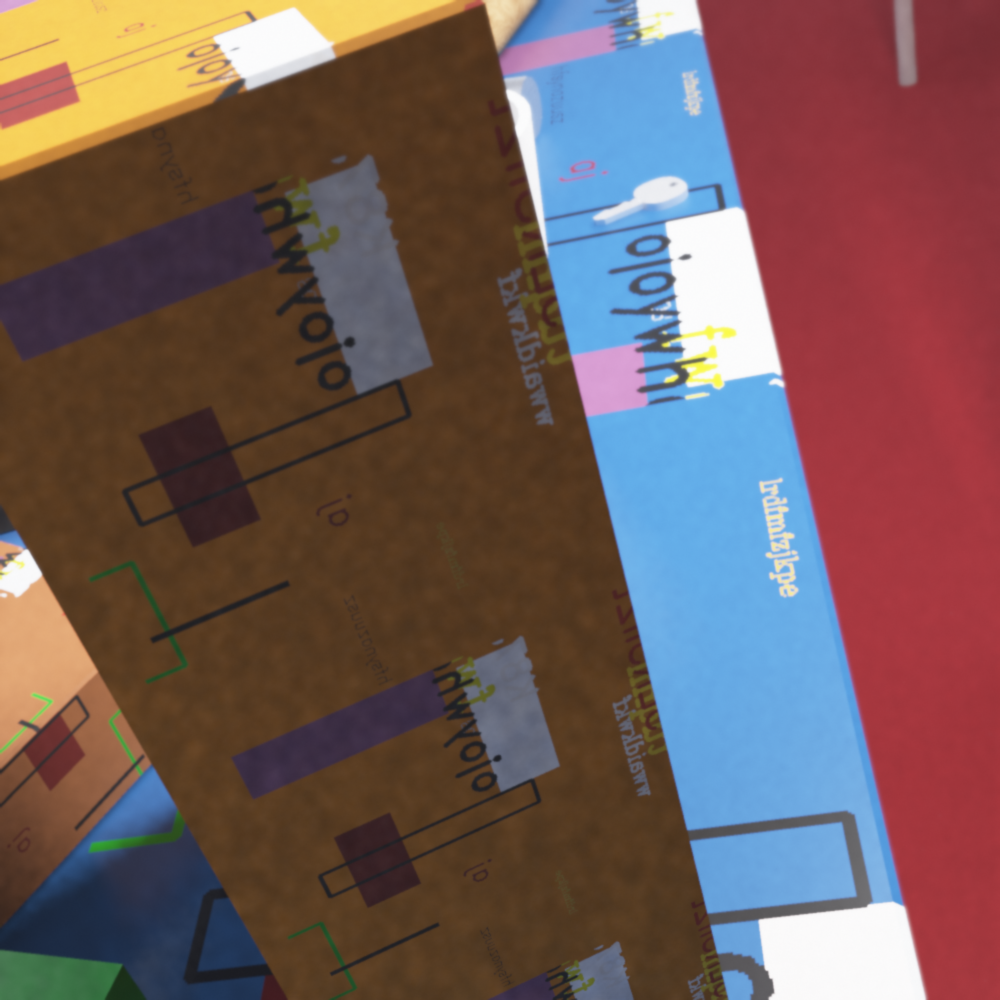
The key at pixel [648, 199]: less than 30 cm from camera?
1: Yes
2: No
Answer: 2
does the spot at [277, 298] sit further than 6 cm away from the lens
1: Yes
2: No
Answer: 1
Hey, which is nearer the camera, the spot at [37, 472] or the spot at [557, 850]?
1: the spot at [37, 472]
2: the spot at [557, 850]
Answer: 1
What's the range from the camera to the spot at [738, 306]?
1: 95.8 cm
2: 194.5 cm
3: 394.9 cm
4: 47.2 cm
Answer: 4
